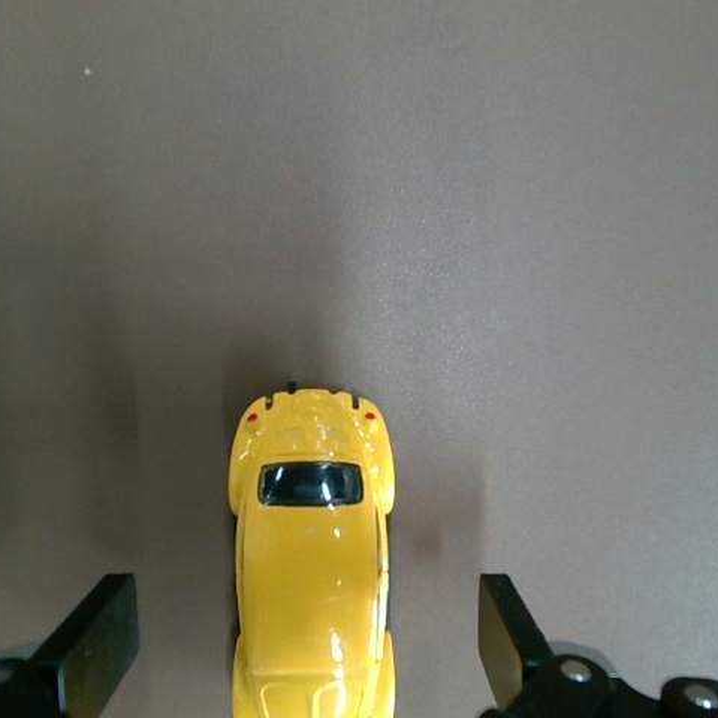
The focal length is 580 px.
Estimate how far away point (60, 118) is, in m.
0.164
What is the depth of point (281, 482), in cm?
14.5
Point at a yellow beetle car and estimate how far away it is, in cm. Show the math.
Pixel: (313, 459)
Opposite edges: (235, 551), (388, 551)
Apparent size = 388 − 235 = 153 px
Physical size ≈ 3.9 cm
Distance = focal length × physical size / apparent size = 580 × 3.9 / 153 = 14.8 cm
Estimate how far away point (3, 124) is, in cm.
16.3
